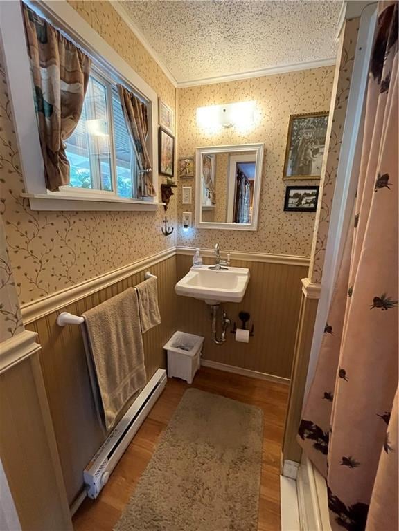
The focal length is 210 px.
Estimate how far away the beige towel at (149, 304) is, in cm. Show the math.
Endpoints: (145, 279), (152, 328)
Actual span ≈ 33.0 cm
Apparent span = √((152 − 145)² + (328 − 279)²) = 49 px
Distance = focal length × actual span ÷ apparent span = 210 × 33.0 ÷ 49 = 141.4 cm
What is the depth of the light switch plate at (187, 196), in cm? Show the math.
Endpoints: (187, 186), (186, 204)
Actual span ≈ 15.9 cm
Apparent span = √((187 − 186)² + (204 − 186)²) = 18 px
Distance = focal length × actual span ÷ apparent span = 210 × 15.9 ÷ 18 = 185.5 cm
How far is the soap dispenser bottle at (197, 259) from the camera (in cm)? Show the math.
Endpoints: (197, 247), (197, 267)
Actual span ≈ 17.2 cm
Apparent span = 267 − 247 = 20 px
Distance = focal length × actual span ÷ apparent span = 210 × 17.2 ÷ 20 = 180.6 cm
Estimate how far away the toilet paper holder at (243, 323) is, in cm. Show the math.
Endpoints: (249, 312), (249, 337)
Actual span ≈ 22.2 cm
Apparent span = 337 − 312 = 25 px
Distance = focal length × actual span ÷ apparent span = 210 × 22.2 ÷ 25 = 186.5 cm
